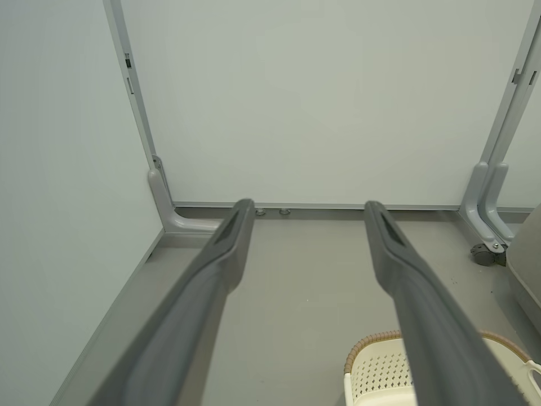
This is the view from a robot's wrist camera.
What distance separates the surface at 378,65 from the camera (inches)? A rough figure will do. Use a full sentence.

The surface at 378,65 appears at a camera distance of 25 inches.

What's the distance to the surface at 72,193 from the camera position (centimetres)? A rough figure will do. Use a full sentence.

Measured from the camera, the surface at 72,193 is 48 centimetres away.

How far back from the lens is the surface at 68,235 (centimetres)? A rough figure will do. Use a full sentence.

The distance from the camera to the surface at 68,235 is 47 centimetres.

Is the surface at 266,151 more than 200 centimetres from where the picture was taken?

No

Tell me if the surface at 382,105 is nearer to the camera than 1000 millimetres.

Yes

